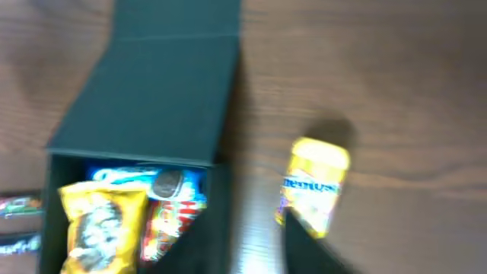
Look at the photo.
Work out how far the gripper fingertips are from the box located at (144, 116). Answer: 8.6 inches in a straight line.
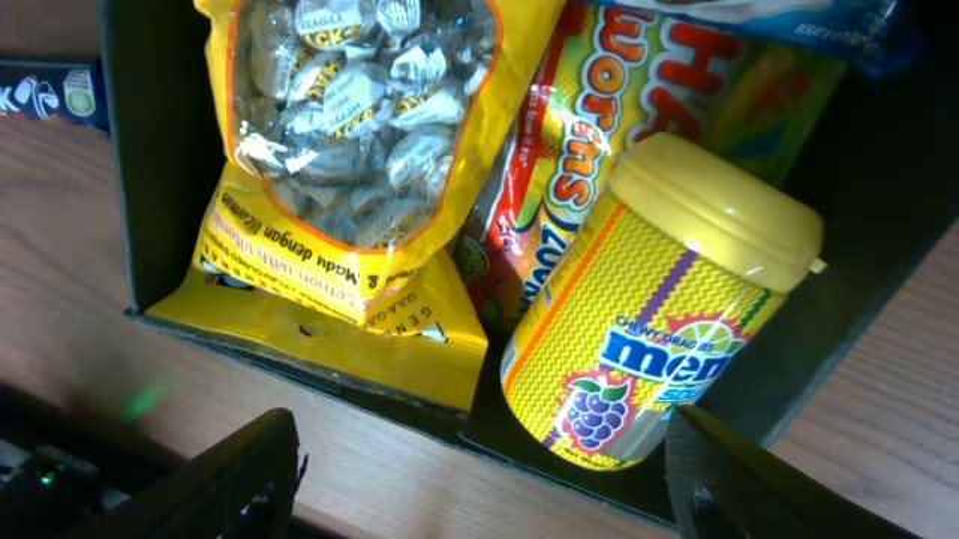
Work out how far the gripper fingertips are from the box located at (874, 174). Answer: 4.5 inches in a straight line.
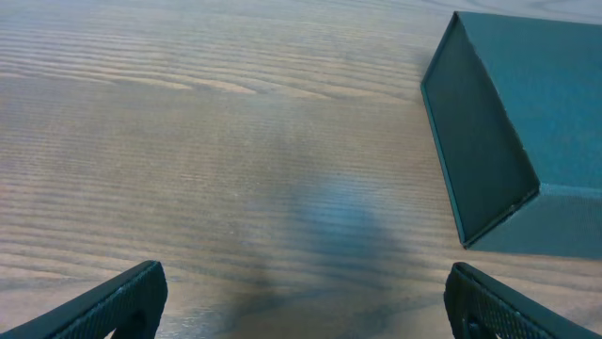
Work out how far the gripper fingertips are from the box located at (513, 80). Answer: 8.0 inches in a straight line.
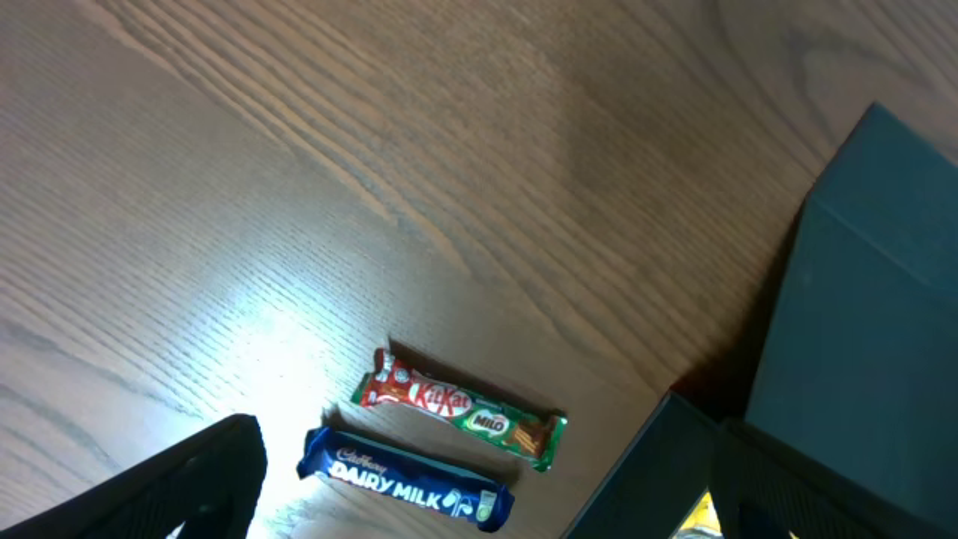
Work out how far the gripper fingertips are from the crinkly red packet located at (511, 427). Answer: 9.1 inches in a straight line.
